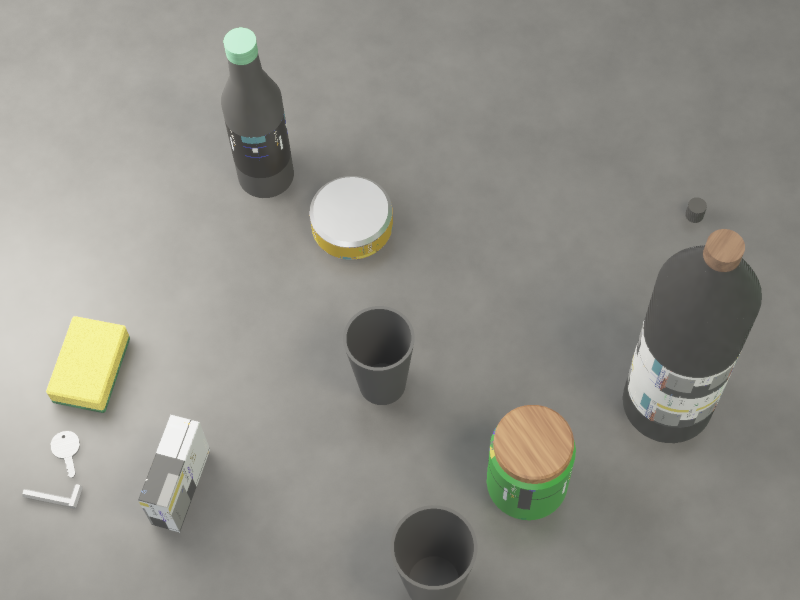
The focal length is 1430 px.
<question>Need depth of the sponge at pixel <88, 364> from the camera. Roughly is fine.</question>
<answer>1.4m</answer>
<question>Where along the depth axis is the cup at pixel <379, 348>, counting from the camera? Roughly is fine.</question>
<answer>1.4m</answer>
<question>distance camera the bottle at pixel <691, 338>
Roughly is fine.</question>
<answer>1.2m</answer>
<question>Determine whether the spot at <86, 340> is positioned at a distance of less than 0.8m from the camera.</question>
<answer>no</answer>
<question>Depth of the hex key at pixel <55, 498> from the viewer? Roughly is fine.</question>
<answer>1.4m</answer>
<question>Could you estimate how far the spot at <554, 412> is from the camera? Roughly is fine.</question>
<answer>1.3m</answer>
<question>depth from camera for the spot at <352, 250>
Roughly is fine.</question>
<answer>1.5m</answer>
<question>Need depth of the spot at <405, 288> from the camera. Roughly is fine.</question>
<answer>1.5m</answer>
